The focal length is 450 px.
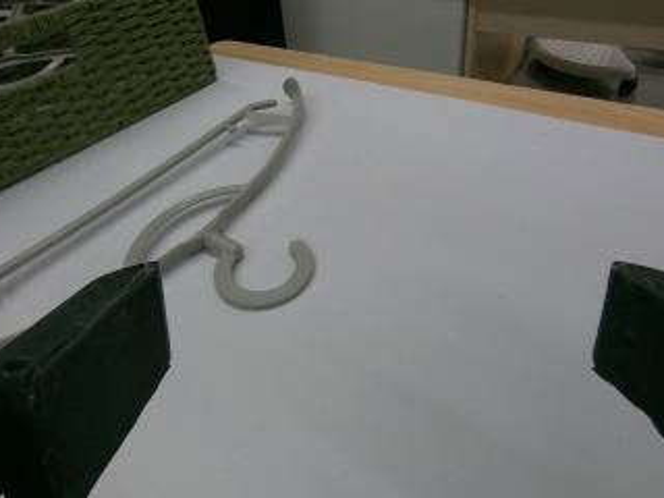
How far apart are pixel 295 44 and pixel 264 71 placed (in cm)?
136.2

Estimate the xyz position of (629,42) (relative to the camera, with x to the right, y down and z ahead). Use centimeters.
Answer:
(80.7, -56.0, 119.8)

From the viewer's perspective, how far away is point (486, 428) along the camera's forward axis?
20.2 centimetres

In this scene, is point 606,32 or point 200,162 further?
point 606,32

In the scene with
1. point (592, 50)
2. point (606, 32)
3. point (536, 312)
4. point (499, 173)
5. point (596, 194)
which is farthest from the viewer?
point (592, 50)

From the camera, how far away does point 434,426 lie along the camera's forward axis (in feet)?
0.675

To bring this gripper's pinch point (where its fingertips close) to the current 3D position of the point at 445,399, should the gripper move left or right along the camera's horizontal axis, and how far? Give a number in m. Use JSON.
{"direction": "right", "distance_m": 0.044}

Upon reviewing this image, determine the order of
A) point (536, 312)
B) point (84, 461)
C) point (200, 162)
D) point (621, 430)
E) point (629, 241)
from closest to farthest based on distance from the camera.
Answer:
point (84, 461) → point (621, 430) → point (536, 312) → point (629, 241) → point (200, 162)

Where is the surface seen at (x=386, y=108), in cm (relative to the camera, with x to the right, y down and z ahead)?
(5.4, -13.7, 44.0)

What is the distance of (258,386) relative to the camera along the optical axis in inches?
9.16

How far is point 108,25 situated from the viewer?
1.421 feet

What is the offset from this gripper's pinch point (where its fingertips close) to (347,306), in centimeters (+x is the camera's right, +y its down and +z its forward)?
(-0.2, 2.7, 15.2)

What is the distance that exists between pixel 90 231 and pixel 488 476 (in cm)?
31.8

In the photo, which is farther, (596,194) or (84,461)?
(596,194)

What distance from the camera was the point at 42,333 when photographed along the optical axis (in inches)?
2.55

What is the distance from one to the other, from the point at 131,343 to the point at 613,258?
10.93 inches

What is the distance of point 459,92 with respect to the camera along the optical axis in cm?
47.2

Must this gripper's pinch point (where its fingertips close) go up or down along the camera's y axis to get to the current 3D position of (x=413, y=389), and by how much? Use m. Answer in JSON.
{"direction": "down", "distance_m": 0.062}

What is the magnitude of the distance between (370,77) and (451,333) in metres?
0.376

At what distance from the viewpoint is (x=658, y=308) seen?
75 millimetres

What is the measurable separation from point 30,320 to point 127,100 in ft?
0.896

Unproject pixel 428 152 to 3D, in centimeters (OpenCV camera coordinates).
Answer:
(8.0, -8.0, 37.4)

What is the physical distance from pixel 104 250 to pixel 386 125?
25.9cm

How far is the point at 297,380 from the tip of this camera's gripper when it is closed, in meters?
0.138

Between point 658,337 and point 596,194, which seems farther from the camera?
point 596,194

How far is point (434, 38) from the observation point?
1.468m

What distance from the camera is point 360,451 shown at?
0.663 ft
